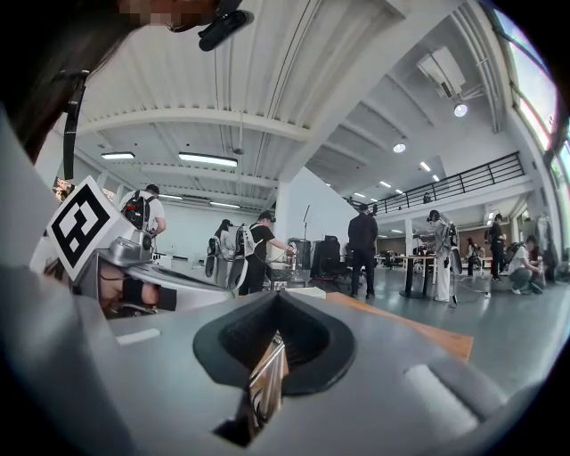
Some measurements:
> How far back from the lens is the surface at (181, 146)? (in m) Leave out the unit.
2.23
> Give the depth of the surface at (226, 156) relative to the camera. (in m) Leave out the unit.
2.69
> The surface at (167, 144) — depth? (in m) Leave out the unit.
2.10
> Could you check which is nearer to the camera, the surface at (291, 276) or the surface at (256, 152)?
surface at (291, 276)
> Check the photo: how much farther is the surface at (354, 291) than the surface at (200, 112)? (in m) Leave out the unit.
0.88
